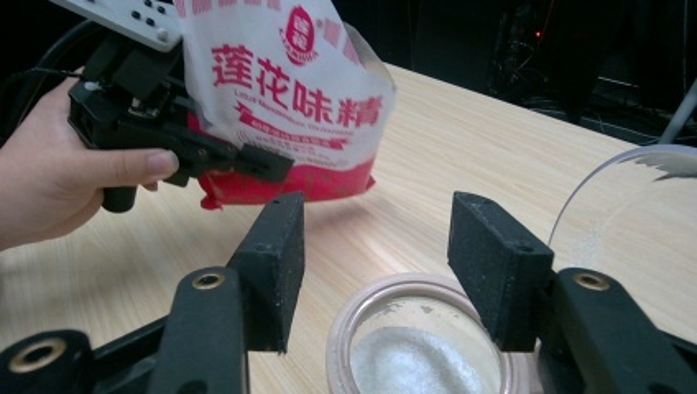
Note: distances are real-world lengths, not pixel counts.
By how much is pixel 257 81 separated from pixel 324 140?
0.062 meters

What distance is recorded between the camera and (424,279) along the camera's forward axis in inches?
6.73

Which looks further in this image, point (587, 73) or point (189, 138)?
point (587, 73)

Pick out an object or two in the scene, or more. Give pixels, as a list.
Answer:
- jar (423, 348)

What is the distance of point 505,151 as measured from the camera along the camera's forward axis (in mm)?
418

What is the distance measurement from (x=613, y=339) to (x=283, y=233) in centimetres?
6.0

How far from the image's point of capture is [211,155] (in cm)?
22.8

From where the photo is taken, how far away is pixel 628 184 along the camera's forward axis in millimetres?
120

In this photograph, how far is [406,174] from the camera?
0.392m

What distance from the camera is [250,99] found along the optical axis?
22.0cm

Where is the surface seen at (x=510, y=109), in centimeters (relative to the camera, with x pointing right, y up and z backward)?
(23.0, 12.4, -50.4)

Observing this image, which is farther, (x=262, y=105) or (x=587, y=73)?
(x=587, y=73)

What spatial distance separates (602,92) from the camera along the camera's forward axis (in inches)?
72.27

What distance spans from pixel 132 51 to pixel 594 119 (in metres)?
1.986

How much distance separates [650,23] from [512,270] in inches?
81.93

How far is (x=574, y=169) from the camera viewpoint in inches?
15.25

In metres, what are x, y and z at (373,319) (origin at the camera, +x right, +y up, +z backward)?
(0.012, -0.057, -0.165)

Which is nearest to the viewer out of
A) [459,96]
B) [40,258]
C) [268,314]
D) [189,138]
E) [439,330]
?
[268,314]
